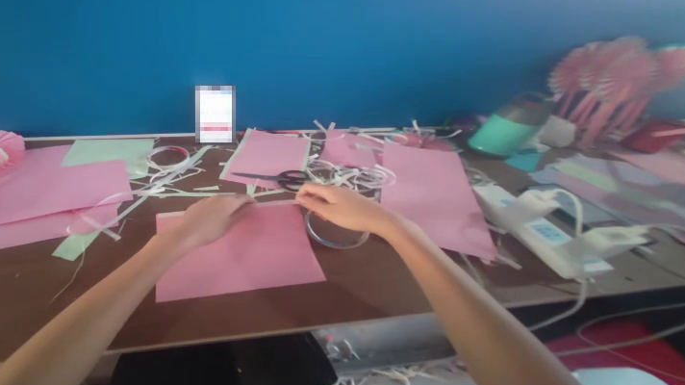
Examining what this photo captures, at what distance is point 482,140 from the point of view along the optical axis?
79.4 cm

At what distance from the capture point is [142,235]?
39.0 centimetres

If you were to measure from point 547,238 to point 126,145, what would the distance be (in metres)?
0.737

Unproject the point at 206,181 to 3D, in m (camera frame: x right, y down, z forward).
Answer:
(-0.237, -0.020, 0.507)

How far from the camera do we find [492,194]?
648 millimetres

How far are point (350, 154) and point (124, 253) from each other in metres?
0.479

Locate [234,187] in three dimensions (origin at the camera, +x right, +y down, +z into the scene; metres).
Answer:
(-0.185, -0.007, 0.516)

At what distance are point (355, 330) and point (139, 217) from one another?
0.923 metres

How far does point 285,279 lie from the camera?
40.9cm

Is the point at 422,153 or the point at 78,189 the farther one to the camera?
the point at 422,153

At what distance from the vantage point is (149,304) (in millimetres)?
330

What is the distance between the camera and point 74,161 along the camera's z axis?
43.9 centimetres

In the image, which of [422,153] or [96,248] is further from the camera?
[422,153]

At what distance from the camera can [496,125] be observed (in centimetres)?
75.7

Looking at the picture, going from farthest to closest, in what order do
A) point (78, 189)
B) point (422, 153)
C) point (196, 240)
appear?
point (422, 153)
point (78, 189)
point (196, 240)

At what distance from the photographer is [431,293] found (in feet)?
1.271

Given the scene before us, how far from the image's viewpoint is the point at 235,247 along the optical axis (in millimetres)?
411

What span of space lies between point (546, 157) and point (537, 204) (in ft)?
1.146

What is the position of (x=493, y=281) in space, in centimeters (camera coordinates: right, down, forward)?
(18.1, 14.8, 51.7)

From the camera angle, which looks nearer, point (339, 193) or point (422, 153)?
point (339, 193)

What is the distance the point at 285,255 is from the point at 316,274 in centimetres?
4.9

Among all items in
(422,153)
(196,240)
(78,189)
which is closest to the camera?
(196,240)

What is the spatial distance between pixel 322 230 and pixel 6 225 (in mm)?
461
